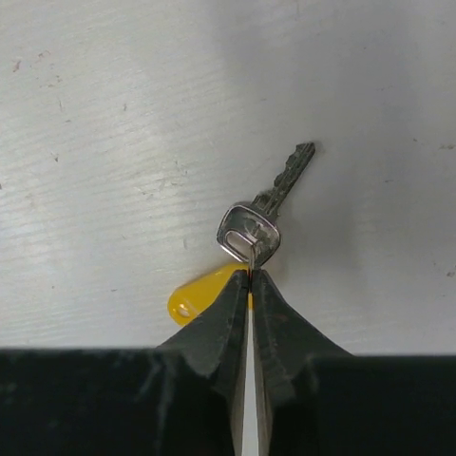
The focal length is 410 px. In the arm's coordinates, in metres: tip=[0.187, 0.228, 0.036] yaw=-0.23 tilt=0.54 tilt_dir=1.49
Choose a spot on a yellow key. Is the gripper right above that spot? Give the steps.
Yellow key: at (266, 209)
Spot straight below the gripper: (253, 263)
Error right in the picture ~ 0.005 m
Error up in the picture ~ 0.022 m
Picture right, in the arm's axes = (cos(yaw), sin(yaw)) = (cos(-0.23), sin(-0.23)) = (0.974, -0.228)
Picture up, in the arm's axes = (-sin(yaw), cos(yaw)) = (0.228, 0.974)
Move = error right * picture right + error up * picture up = 0.005 * (0.974, -0.228) + 0.022 * (0.228, 0.974) = (0.010, 0.020) m
New position = tip + move = (0.187, 0.228) + (0.010, 0.020) = (0.197, 0.248) m
Distance to move = sqrt(0.010**2 + 0.020**2) = 0.022 m
Lined up (within 0.02 m)? 0.022 >= 0.02, so no
